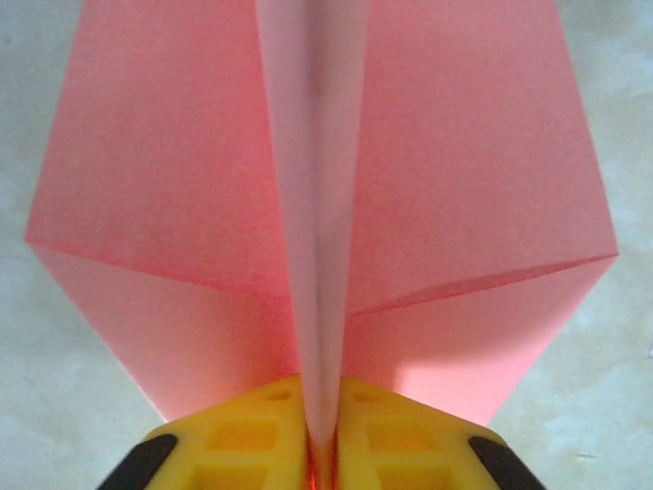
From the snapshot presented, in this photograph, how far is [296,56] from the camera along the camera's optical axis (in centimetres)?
9.6

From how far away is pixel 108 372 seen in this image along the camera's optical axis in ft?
0.383

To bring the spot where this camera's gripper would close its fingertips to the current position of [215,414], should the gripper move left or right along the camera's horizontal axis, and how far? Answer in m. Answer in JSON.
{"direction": "left", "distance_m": 0.019}

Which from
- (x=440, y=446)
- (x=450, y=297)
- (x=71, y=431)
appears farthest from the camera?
(x=71, y=431)

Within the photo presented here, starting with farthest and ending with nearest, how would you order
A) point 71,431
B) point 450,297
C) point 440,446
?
point 71,431 → point 450,297 → point 440,446

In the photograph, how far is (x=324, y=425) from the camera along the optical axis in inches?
2.77

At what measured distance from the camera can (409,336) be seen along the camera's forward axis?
89 mm

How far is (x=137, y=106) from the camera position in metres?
0.093

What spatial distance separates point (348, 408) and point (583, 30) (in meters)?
0.115

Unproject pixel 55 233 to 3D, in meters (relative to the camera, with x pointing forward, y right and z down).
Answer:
(0.091, -0.060, -0.003)

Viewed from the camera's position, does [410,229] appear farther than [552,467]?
No

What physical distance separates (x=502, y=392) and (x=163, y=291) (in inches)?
3.48

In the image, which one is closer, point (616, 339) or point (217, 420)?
point (217, 420)

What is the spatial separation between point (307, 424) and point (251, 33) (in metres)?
0.087

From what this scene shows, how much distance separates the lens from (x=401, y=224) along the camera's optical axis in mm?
91

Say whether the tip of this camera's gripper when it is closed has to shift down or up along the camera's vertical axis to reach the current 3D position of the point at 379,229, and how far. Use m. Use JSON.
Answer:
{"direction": "up", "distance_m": 0.039}

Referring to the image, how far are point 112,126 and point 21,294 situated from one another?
0.056 meters

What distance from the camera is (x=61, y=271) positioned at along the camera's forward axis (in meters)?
0.093

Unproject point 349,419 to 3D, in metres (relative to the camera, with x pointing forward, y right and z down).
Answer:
(0.069, 0.005, 0.029)

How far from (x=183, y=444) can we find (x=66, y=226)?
0.194 feet

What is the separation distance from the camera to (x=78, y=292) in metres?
0.094

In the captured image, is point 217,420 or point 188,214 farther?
point 188,214

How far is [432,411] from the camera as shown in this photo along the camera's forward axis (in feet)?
0.235

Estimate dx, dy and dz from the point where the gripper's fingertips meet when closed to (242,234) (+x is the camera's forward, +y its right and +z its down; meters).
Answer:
(0.000, -0.019, -0.038)

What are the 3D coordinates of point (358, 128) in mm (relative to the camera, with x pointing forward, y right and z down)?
(98, 9, -29)

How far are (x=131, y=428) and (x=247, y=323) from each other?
6.3 cm

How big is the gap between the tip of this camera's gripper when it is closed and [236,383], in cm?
2.2
